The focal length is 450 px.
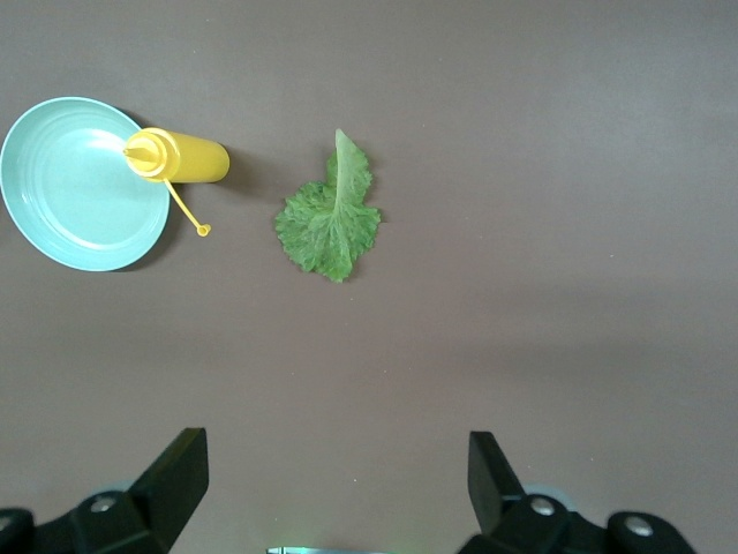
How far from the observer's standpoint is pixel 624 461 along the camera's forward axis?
604mm

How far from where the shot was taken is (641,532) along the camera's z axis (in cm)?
9.3

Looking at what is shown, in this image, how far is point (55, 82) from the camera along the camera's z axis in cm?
51.4

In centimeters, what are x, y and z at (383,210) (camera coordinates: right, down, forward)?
(1.4, -8.2, 53.8)

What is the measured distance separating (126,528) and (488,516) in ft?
0.297

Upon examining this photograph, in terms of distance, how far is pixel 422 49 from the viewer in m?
0.495

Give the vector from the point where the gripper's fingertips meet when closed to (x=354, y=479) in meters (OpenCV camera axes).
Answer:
(-0.014, 0.221, 0.459)

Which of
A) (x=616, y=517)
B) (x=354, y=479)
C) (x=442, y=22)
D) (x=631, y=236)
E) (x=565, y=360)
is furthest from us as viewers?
(x=354, y=479)

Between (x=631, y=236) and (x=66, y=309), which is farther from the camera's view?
(x=66, y=309)

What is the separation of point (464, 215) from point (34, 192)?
1.703 feet

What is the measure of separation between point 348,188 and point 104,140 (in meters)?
0.294

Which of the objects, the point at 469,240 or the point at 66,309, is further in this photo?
the point at 66,309

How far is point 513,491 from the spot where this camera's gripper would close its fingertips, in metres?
0.069

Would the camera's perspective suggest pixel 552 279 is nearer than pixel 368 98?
No

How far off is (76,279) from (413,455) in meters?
0.500

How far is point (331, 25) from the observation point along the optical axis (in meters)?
0.492

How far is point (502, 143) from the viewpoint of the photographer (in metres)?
0.515

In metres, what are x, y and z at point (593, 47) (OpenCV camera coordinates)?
(0.245, -0.256, 0.490)

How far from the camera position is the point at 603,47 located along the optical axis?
48.9 centimetres

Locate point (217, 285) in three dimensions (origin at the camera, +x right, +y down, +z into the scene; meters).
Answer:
(-0.196, 0.008, 0.564)

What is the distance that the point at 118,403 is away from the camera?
0.607 m

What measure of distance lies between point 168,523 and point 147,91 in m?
0.526

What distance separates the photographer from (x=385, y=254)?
0.549m

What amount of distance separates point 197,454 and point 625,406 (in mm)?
602

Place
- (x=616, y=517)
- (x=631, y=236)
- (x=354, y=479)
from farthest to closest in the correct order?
(x=354, y=479)
(x=631, y=236)
(x=616, y=517)

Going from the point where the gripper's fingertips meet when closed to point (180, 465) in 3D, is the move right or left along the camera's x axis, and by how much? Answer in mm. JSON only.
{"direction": "left", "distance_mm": 45}

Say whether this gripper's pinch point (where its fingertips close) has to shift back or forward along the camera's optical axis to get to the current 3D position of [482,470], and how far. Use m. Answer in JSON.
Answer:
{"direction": "back", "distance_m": 0.035}
